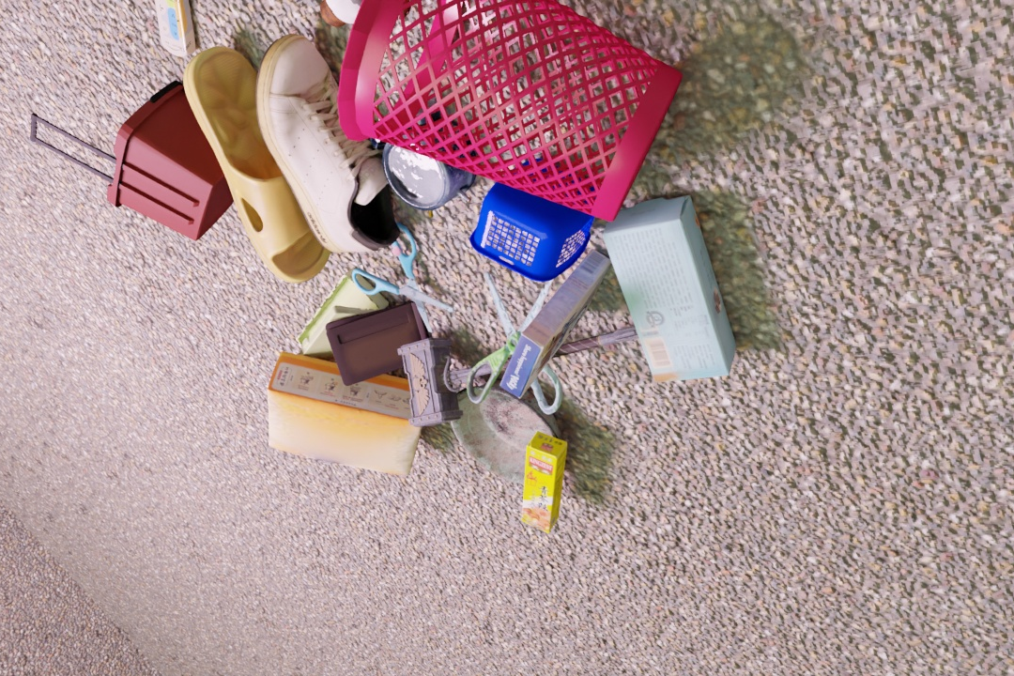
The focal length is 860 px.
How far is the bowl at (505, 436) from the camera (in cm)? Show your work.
Edge pixels: (450, 423), (559, 436)
Actual size parallel to the image plane ≈ 13.4 cm
Apparent size = √((559 - 450)² + (436 - 423)²) = 110 px
Distance from the camera = focal length × actual size / apparent size = 860 × 13.4 / 110 = 104.8 cm
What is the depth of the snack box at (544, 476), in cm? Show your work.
Edge pixels: (548, 434), (536, 528)
Actual size parallel to the image plane ≈ 11.3 cm
Apparent size = √((548 - 536)² + (528 - 434)²) = 95 px
Distance from the camera = focal length × actual size / apparent size = 860 × 11.3 / 95 = 102.3 cm
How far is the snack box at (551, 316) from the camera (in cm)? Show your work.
Edge pixels: (603, 254), (505, 391)
Actual size parallel to the image plane ≈ 16.2 cm
Apparent size = √((603 - 505)² + (391 - 254)²) = 168 px
Distance from the camera = focal length × actual size / apparent size = 860 × 16.2 / 168 = 82.9 cm
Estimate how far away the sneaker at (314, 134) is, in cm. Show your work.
Edge pixels: (269, 47), (377, 249)
Actual size parallel to the image plane ≈ 23.5 cm
Apparent size = √((377 - 269)² + (249 - 47)²) = 229 px
Distance from the camera = focal length × actual size / apparent size = 860 × 23.5 / 229 = 88.3 cm
